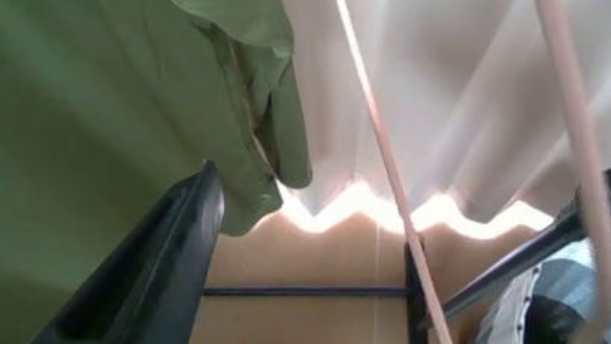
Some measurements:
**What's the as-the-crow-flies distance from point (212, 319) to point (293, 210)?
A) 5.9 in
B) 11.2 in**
B

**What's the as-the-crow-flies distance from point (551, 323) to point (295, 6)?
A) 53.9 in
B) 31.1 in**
B

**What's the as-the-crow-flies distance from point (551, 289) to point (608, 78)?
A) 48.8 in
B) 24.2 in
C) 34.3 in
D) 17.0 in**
D

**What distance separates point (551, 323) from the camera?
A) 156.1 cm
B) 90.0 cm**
B

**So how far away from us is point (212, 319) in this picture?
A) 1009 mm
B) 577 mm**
A

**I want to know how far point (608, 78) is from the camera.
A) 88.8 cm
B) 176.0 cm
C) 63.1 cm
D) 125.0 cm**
C

